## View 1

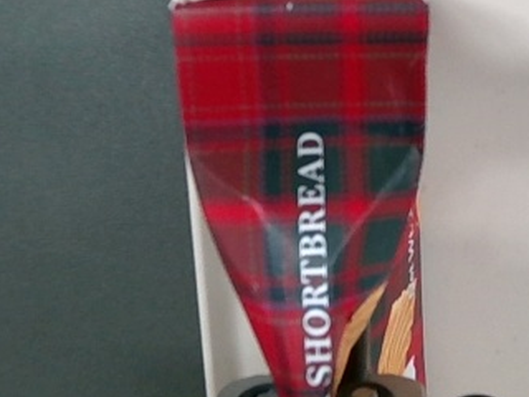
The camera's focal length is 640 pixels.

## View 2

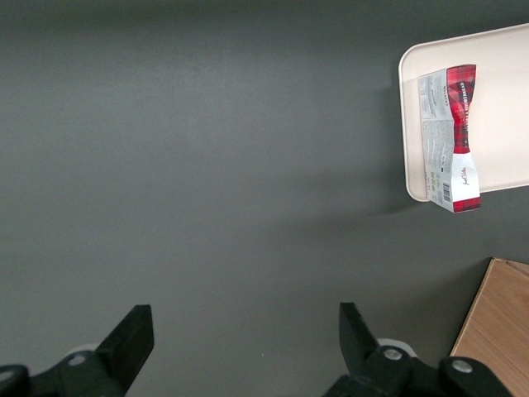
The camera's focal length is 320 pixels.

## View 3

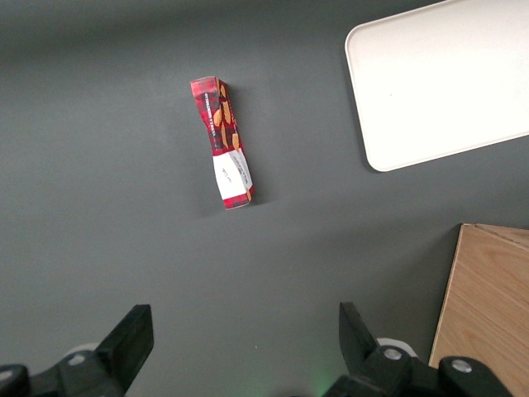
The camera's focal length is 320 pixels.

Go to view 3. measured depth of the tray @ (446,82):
58 cm
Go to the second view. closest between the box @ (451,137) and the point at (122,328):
The point at (122,328)
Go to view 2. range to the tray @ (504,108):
54 cm
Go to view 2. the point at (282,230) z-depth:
61 cm
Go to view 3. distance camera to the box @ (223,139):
52 cm
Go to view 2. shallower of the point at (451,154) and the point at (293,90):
The point at (451,154)
